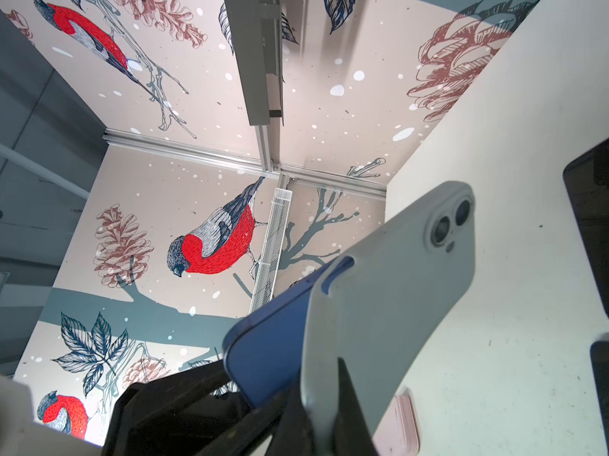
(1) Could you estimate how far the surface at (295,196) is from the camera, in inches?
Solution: 35.4 in
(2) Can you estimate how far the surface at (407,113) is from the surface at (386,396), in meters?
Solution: 0.584 m
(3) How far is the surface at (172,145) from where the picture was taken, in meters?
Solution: 0.880 m
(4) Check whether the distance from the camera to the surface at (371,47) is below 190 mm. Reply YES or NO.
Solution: NO
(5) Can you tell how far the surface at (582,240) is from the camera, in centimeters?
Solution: 22.4 cm
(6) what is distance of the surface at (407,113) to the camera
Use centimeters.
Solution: 57.8 cm
